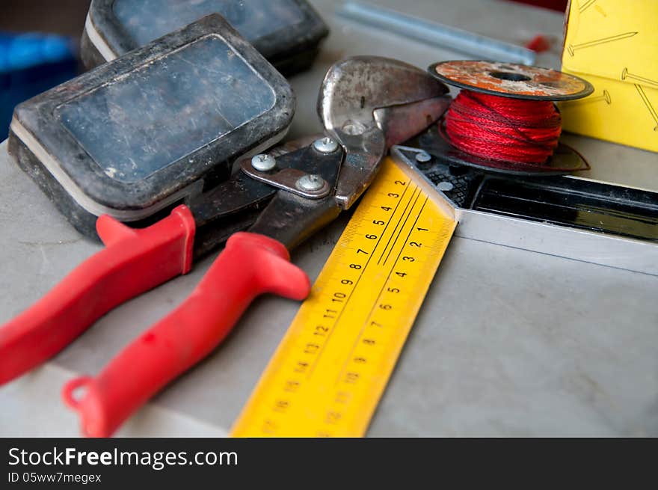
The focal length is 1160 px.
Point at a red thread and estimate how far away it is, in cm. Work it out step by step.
Position in the image: (503, 127)
Edge pixels: (445, 118), (558, 135)
Size in the image = sqrt((558 - 445)^2 + (135 - 118)^2) = 114 px
Physical size ≈ 6.2 cm
Distance = focal length * physical size / size in the image = 1160 * 6.2 / 114 = 63.1 cm
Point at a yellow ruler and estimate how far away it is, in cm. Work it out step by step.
Position in the image: (354, 315)
Edge pixels: (287, 434), (426, 189)
Size in the image = sqrt((426 - 287)^2 + (434 - 189)^2) = 282 px
Physical size ≈ 13.0 cm
Distance = focal length * physical size / size in the image = 1160 * 13.0 / 282 = 53.5 cm
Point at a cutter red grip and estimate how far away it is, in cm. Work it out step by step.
Position in the image: (185, 331)
Edge pixels: (82, 418), (284, 247)
Size in the image = sqrt((284 - 82)^2 + (418 - 247)^2) = 265 px
Physical size ≈ 11.3 cm
Distance = focal length * physical size / size in the image = 1160 * 11.3 / 265 = 49.5 cm
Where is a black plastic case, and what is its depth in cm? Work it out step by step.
Position in the image: (152, 124)
Edge pixels: (29, 173), (280, 75)
Size in the image = sqrt((280 - 29)^2 + (173 - 75)^2) = 269 px
Physical size ≈ 13.4 cm
Distance = focal length * physical size / size in the image = 1160 * 13.4 / 269 = 57.8 cm
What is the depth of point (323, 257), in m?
0.582
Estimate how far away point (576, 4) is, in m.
0.682
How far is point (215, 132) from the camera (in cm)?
59.0
